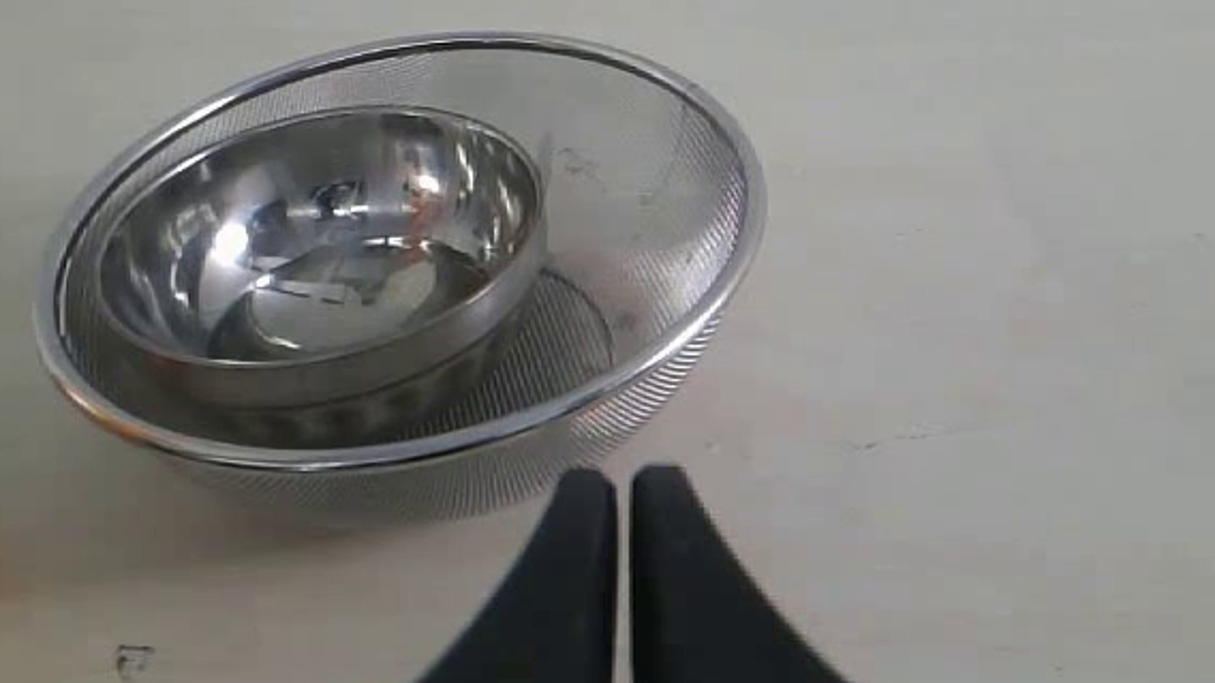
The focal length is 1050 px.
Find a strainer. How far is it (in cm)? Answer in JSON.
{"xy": [657, 217], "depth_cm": 34.7}
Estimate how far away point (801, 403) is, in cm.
31.7
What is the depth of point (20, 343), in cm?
36.4
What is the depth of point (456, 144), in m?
0.336
